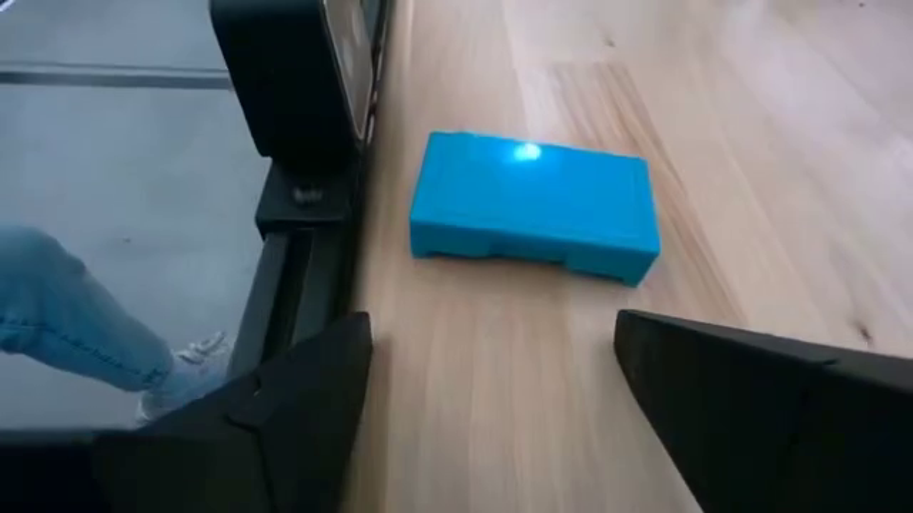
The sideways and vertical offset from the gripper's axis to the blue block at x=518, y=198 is 0.2 inches to the right and 1.1 inches up.
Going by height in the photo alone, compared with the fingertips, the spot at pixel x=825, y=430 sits lower.
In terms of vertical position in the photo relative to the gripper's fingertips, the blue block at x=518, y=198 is further up.
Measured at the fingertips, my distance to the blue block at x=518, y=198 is 1.4 inches.
